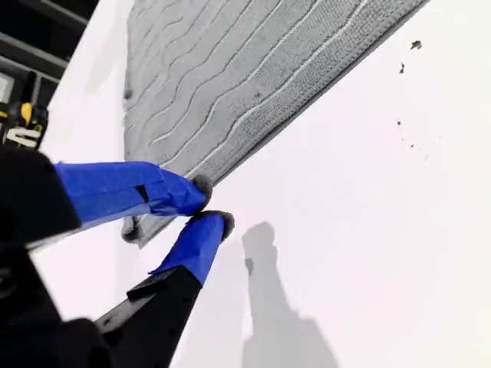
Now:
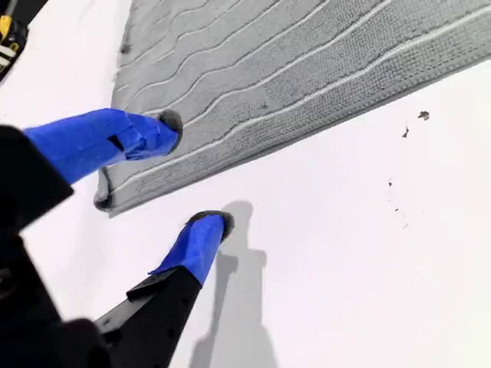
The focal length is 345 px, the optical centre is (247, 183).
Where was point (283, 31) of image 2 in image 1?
[261, 23]
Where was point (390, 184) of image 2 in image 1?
[398, 123]
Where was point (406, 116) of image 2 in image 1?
[399, 52]
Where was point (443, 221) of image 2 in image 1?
[464, 139]
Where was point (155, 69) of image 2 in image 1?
[156, 101]
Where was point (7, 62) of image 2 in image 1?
[34, 143]
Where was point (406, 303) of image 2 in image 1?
[447, 238]
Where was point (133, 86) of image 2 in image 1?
[139, 123]
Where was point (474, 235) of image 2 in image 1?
out of view
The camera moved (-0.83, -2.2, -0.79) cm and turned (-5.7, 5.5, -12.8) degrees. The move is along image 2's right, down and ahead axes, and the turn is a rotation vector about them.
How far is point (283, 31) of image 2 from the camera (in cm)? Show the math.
Match in image 1: (261, 23)
Lens distortion: small
Without the rotation = (261, 23) rotated by (5.7, -5.5, 12.8) degrees = (269, -16)
Disparity in y = -16 − 31 = -47 px
Pixels from centre = -16 − 183 = -199 px
Depth = (focal length × move down − pixels from centre × move ahead) ÷ disparity = (345 × (-2.2) − (-199) × (-0.79)) ÷ (-47) = (-759 − 157.21) ÷ (-47) = -916.21 ÷ (-47) = 19.5 cm
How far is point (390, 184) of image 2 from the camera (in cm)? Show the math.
Match in image 1: (398, 123)
Lens distortion: small
Without the rotation = (398, 123) rotated by (5.7, -5.5, 12.8) degrees = (375, 121)
Disparity in y = 121 − 184 = -63 px
Pixels from centre = 121 − 183 = -62 px
Depth = (focal length × move down − pixels from centre × move ahead) ÷ disparity = (345 × (-2.2) − (-62) × (-0.79)) ÷ (-63) = (-759 − 48.98) ÷ (-63) = -807.98 ÷ (-63) = 12.8 cm
